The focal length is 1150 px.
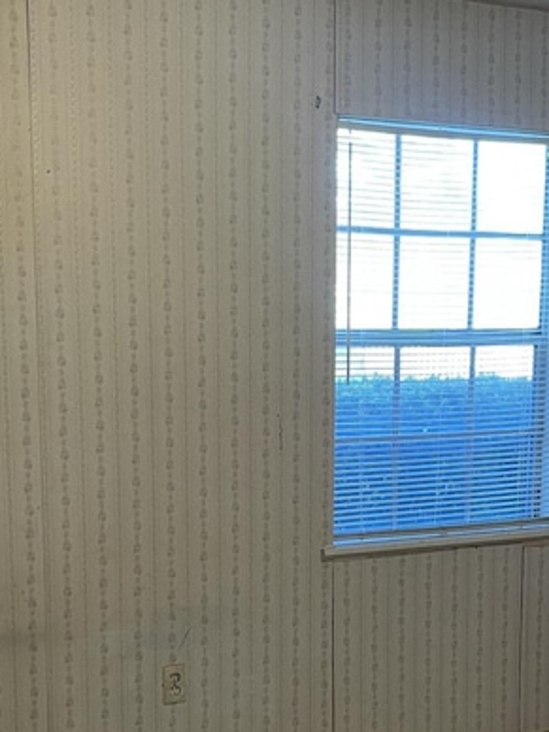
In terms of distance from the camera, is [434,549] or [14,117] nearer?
[14,117]

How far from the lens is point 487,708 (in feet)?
12.9

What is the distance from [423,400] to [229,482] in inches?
29.2

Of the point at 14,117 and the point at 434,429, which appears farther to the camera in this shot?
the point at 434,429

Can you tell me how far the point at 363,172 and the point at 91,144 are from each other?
2.89ft

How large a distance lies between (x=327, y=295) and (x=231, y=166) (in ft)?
1.59

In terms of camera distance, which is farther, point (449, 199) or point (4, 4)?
point (449, 199)

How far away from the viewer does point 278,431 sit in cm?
355

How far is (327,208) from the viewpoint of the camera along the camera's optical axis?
3.61m

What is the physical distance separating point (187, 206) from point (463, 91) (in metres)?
1.03

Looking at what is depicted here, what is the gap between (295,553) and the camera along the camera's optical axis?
11.8 ft

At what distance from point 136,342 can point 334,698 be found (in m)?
1.33

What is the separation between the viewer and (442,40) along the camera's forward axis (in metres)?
3.77

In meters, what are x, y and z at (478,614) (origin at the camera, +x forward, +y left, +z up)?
(3.89, -0.70, -0.86)

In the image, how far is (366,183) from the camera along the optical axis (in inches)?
145

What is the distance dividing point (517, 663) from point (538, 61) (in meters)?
2.05

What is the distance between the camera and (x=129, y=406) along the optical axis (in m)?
3.33

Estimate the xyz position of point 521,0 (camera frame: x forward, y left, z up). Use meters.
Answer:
(3.79, -0.79, 1.15)

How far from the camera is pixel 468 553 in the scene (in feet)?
12.7

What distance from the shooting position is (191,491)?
3.42 meters

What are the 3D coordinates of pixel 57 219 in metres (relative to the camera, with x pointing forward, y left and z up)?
(3.24, 0.59, 0.39)
